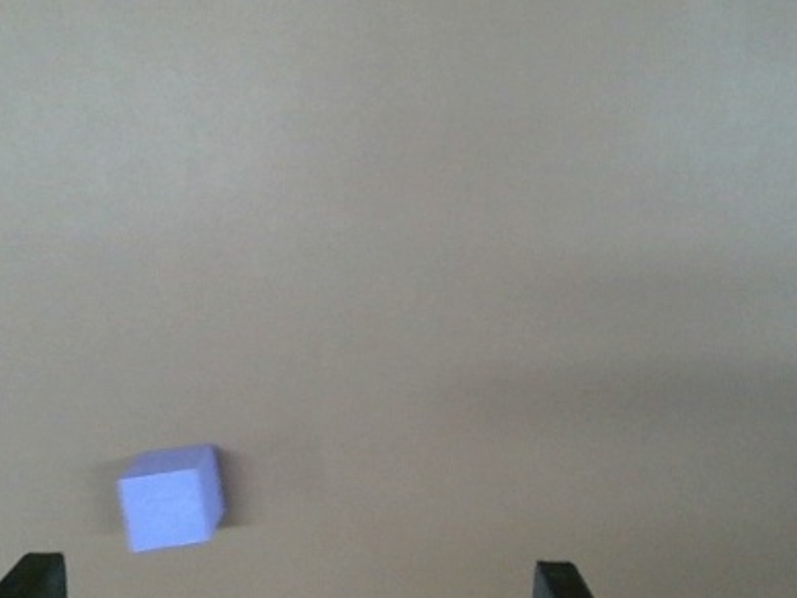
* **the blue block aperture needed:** 7 centimeters
